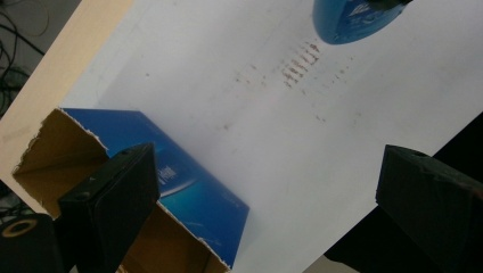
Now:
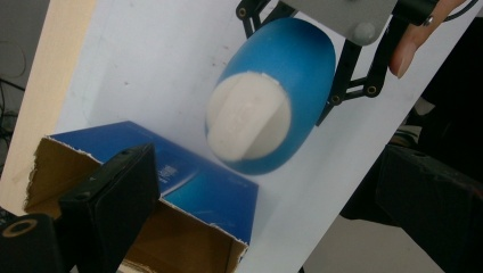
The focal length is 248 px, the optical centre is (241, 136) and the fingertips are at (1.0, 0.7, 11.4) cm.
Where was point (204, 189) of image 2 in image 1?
[198, 200]
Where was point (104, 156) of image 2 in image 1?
[110, 142]
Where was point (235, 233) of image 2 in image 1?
[220, 254]
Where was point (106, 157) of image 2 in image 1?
[112, 144]
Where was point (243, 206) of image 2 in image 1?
[231, 227]
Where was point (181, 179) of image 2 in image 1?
[179, 184]
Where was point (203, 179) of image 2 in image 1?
[199, 189]
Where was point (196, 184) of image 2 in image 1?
[191, 193]
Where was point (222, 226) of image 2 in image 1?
[209, 243]
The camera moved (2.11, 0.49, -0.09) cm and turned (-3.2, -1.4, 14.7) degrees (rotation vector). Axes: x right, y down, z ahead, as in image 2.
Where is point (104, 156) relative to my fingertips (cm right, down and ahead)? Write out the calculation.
Same point in image 1: (110, 142)
Lens distortion: small
Corrected for the turn = (110, 142) rotated by (3.2, 1.4, -14.7) degrees = (122, 160)
Parallax in x = 122 - 104 = 18 px
Pixels from centre = 122 - 241 = -119 px
Depth = (focal length * move right - pixels from centre * move ahead) / parallax = (248 * 2.11 - (-119) * (-0.09)) / 18 = (523.28 - 10.71) / 18 = 512.57 / 18 = 28.5 cm
Right of the camera ≈ -16.0 cm
Down from the camera ≈ 2.3 cm
Offset = (right, down, depth) - fingertips = (-16.0, 2.3, 28.5) - (1.0, 0.7, 11.4) = (-17.0, 1.6, 17.1) cm
Between the fingers? no
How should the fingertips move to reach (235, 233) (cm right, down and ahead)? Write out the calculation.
Same point in image 1: (220, 254)
Lens distortion: small
Corrected for the turn = (220, 254) rotated by (3.2, 1.4, -14.7) degrees = (255, 238)
Parallax in x = 255 - 235 = 20 px
Pixels from centre = 255 - 241 = 14 px
Depth = (focal length * move right - pixels from centre * move ahead) / parallax = (248 * 2.11 - 14 * (-0.09)) / 20 = (523.28 - (-1.26)) / 20 = 524.54 / 20 = 26.2 cm
Right of the camera = (x - centre x) * depth / focal length = (235 - 241) * 26.2 / 248 = -0.6 cm
Down from the camera = (y - centre y) * depth / focal length = (233 - 136) * 26.2 / 248 = 10.2 cm
Offset = (right, down, depth) - fingertips = (-0.6, 10.2, 26.2) - (1.0, 0.7, 11.4) = (-1.6, 9.5, 14.8) cm
Between the fingers? no
